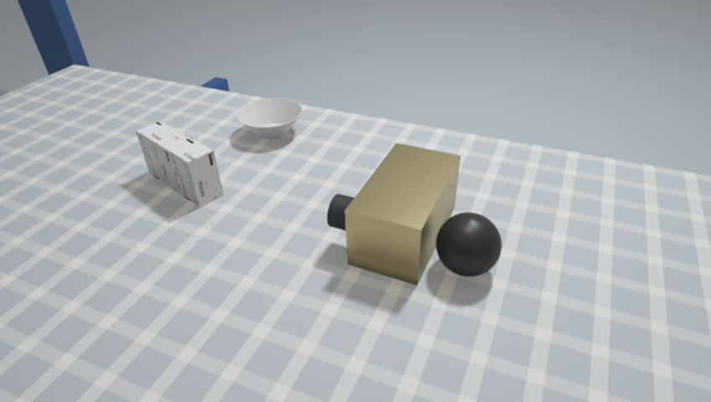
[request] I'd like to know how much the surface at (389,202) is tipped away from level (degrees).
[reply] 0
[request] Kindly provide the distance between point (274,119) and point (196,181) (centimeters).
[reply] 19.7
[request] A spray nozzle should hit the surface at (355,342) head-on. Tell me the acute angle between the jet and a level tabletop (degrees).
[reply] 90
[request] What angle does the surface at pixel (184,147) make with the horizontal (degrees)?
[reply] 0
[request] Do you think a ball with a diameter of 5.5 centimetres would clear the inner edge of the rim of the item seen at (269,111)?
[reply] yes
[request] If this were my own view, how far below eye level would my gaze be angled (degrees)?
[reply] 37
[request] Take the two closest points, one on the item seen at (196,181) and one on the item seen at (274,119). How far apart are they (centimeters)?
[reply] 8.8
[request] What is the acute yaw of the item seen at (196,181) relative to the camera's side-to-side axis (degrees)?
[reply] 42
